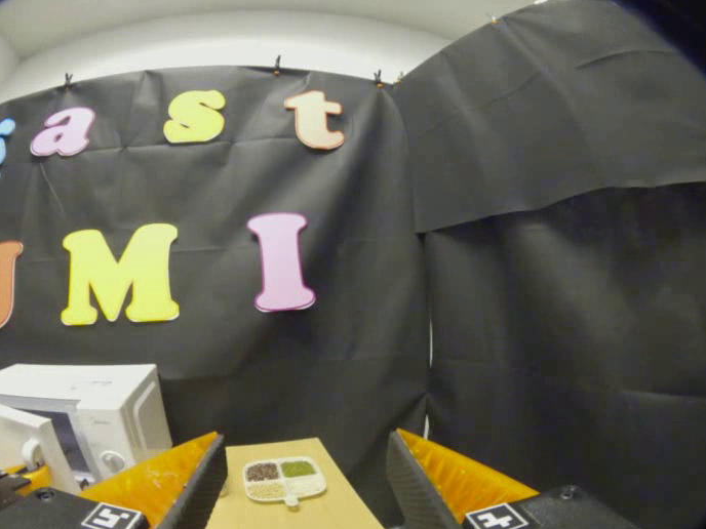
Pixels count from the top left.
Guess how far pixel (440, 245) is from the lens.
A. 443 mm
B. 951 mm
B. 951 mm

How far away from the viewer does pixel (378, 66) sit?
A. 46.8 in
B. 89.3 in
A. 46.8 in

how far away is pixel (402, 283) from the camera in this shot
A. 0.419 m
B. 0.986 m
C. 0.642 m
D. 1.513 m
B. 0.986 m

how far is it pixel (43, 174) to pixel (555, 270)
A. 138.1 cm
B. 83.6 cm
A. 138.1 cm

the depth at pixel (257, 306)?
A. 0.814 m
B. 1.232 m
A. 0.814 m

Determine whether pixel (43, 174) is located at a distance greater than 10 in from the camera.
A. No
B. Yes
B. Yes

